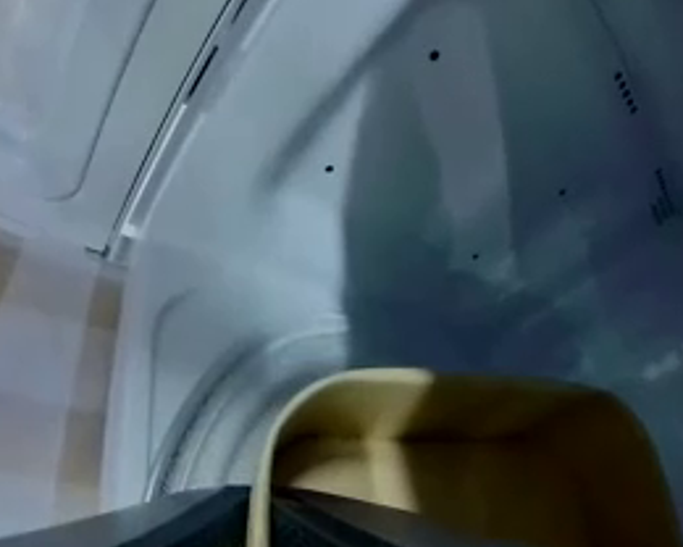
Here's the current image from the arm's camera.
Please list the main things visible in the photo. Tan open container, pale smooth surfaces, dark gripper parts
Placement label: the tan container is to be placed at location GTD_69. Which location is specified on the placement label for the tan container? The specified location is GTD_69.
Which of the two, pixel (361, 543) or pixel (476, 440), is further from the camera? pixel (476, 440)
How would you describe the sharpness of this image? Soft and somewhat blurry
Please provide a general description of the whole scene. An open tan container with rounded corners appears at the bottom of the view, beside dark gripper parts. Behind it are smooth pale surfaces with several small dark spots and a large shadow. A beige and white patterned area is visible at the left edge.
